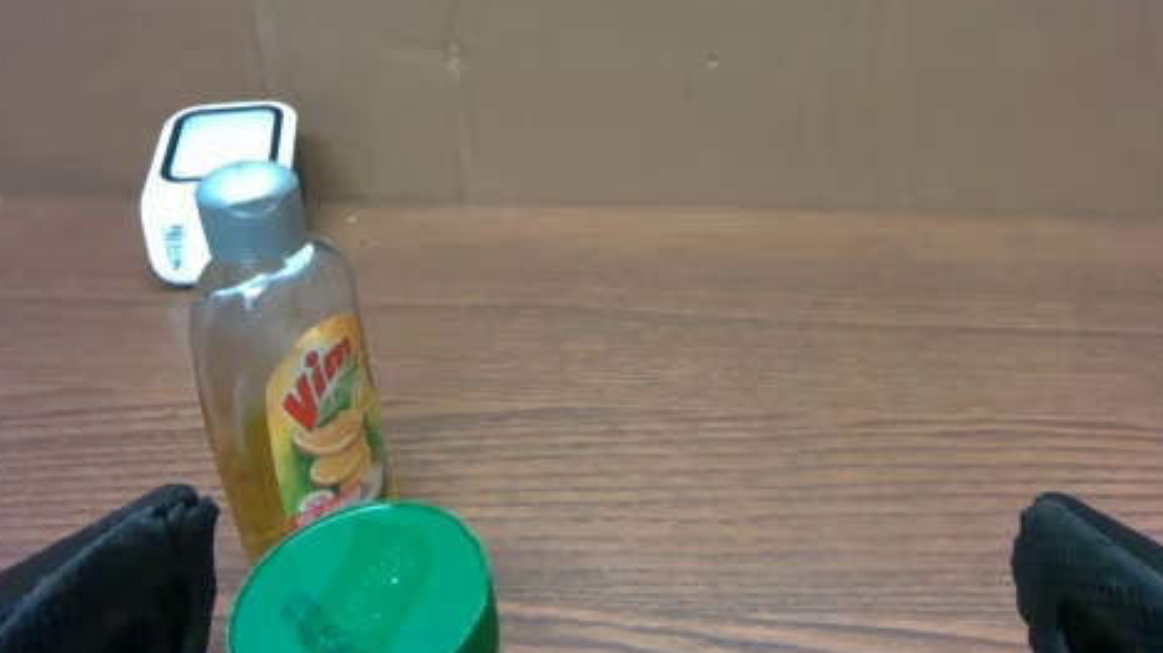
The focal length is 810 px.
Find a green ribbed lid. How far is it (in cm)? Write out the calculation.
Location: (366, 602)
Endpoints: (242, 593), (490, 593)
Size in the image = 490 − 242 = 248 px
Actual size ≈ 6.5 cm
Distance from the camera = focal length × actual size / size in the image = 810 × 6.5 / 248 = 21.2 cm
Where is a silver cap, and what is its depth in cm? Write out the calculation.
Location: (249, 192)
Endpoints: (242, 161), (259, 259)
Size in the image = √((259 − 242)² + (259 − 161)²) = 99 px
Actual size ≈ 3.2 cm
Distance from the camera = focal length × actual size / size in the image = 810 × 3.2 / 99 = 26.2 cm
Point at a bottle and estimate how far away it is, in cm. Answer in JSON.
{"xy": [277, 324], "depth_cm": 26.2}
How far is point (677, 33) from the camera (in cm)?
57.8
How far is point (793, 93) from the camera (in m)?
0.590
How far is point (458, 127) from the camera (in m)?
0.624
